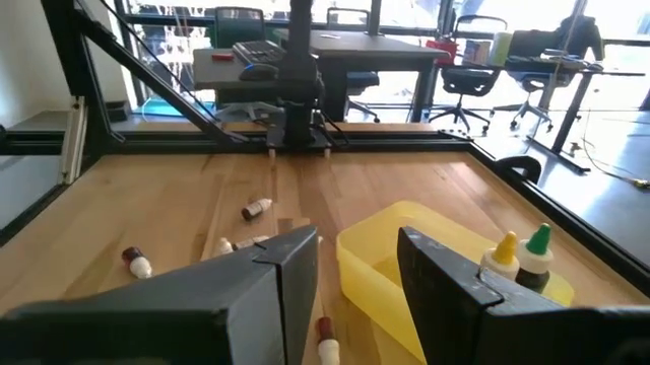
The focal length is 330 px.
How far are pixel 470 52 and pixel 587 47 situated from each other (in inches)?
61.72

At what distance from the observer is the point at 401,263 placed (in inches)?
3.89

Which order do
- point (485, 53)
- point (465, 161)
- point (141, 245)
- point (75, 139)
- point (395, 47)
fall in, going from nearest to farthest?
point (141, 245)
point (75, 139)
point (465, 161)
point (395, 47)
point (485, 53)

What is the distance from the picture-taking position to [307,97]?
59.5 cm

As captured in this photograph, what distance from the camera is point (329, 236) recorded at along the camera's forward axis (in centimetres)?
42.8

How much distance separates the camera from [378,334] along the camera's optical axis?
0.306 metres

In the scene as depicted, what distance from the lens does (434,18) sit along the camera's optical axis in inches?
129.01

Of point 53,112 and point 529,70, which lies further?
point 53,112

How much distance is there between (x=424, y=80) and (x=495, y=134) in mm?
1413

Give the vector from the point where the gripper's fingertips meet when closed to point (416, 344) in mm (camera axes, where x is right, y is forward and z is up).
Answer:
(62, 170, -119)

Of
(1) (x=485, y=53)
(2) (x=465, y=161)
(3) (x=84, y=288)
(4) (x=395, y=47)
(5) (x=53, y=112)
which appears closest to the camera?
(3) (x=84, y=288)

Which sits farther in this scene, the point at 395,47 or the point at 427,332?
the point at 395,47

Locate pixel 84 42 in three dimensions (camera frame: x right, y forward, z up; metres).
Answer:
(-0.387, 0.510, 0.222)

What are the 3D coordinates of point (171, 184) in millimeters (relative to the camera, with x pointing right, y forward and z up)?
(-256, 522, -1)

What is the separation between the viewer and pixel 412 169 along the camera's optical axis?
2.020ft

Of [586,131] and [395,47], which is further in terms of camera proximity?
[586,131]

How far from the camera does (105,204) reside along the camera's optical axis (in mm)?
464

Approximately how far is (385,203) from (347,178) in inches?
3.54

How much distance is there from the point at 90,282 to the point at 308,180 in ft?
1.059

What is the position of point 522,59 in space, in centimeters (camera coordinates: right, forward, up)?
(134.7, 229.7, 87.7)

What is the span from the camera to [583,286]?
1.223 ft

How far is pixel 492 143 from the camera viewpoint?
3.138m

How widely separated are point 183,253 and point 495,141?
11.026 ft

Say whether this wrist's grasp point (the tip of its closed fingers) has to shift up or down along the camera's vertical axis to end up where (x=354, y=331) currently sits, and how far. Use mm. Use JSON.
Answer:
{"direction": "down", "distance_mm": 120}

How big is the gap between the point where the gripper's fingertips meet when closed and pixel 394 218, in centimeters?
29.6

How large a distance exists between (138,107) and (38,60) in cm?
92.0

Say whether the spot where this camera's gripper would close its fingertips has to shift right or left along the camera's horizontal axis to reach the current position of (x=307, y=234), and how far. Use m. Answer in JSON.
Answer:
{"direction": "left", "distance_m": 0.018}
